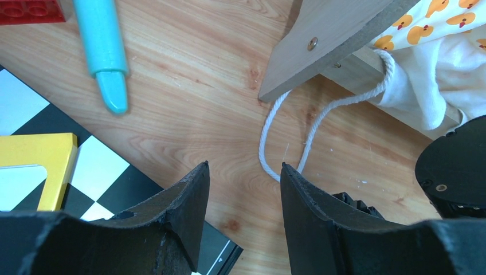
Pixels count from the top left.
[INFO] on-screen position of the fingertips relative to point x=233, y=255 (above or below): above
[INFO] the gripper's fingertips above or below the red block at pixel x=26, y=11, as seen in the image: below
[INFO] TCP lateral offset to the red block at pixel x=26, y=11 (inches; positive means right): -7
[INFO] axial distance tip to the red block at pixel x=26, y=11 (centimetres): 13
